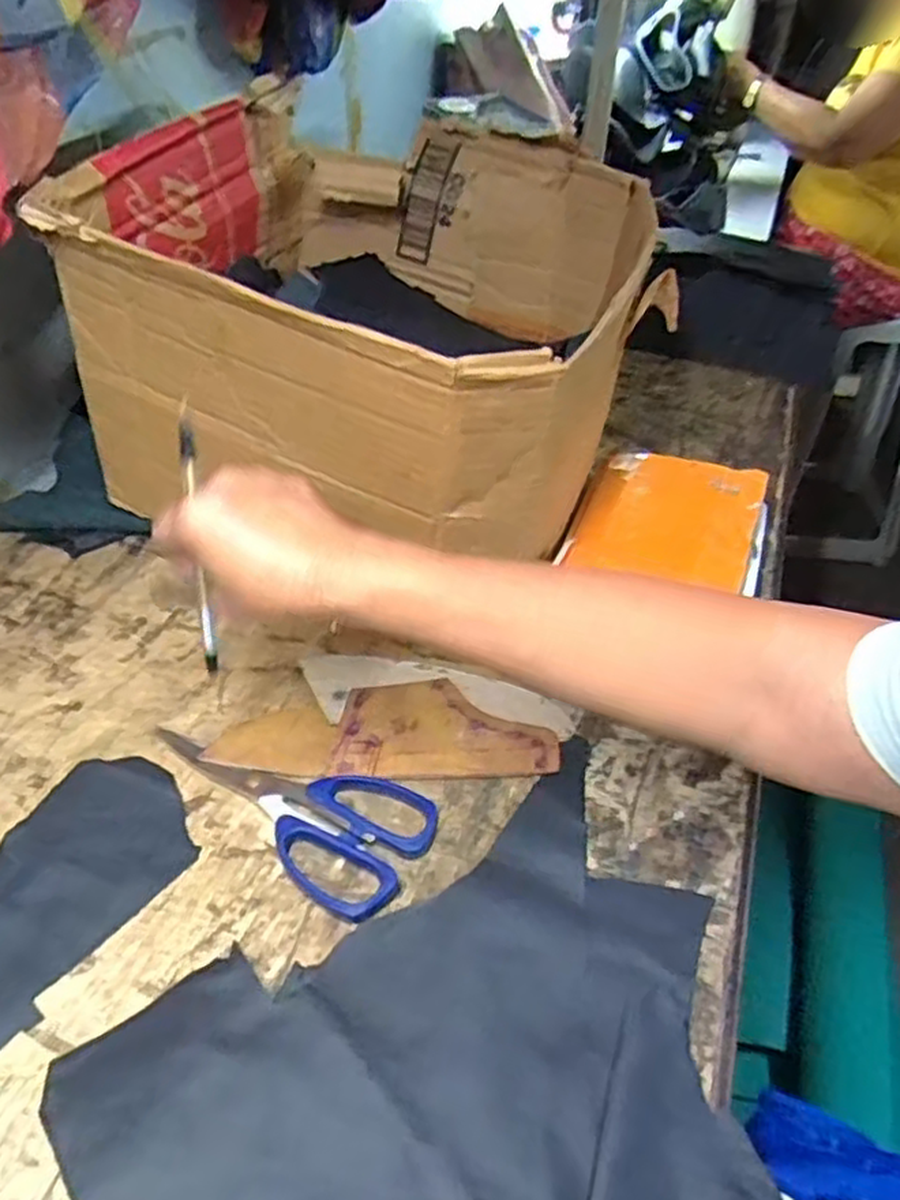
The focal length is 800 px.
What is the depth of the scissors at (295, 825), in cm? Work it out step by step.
Opposite edges: (168, 746), (437, 808)
Physical span across the view ≈ 16.3 cm
Span in pixels = √((437 - 168)² + (808 - 746)²) = 276 px
Depth = focal length · physical span / span in pixels = 800 · 16.3 / 276 = 47.2 cm
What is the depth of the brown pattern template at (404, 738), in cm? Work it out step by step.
Opposite edges: (203, 753), (560, 742)
Physical span across the view ≈ 22.8 cm
Span in pixels = √((560 - 203)² + (753 - 742)²) = 357 px
Depth = focal length · physical span / span in pixels = 800 · 22.8 / 357 = 51.1 cm
